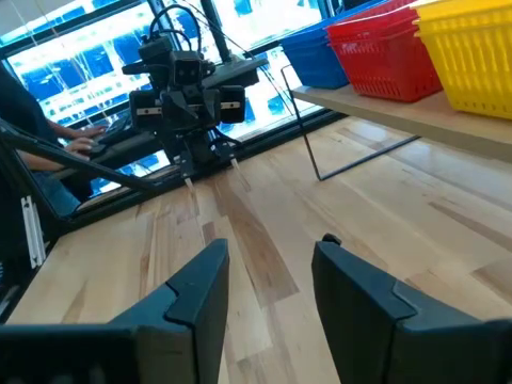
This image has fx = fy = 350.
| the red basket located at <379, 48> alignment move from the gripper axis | right: 10 centimetres, then up: 7 centimetres |
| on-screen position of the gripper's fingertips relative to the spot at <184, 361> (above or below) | above |
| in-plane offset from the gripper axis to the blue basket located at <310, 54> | right: 8 centimetres, then up: 7 centimetres |
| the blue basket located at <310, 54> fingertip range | 37 centimetres |
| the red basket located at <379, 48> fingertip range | 23 centimetres |
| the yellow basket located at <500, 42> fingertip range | 16 centimetres |
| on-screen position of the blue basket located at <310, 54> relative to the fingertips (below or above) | above |
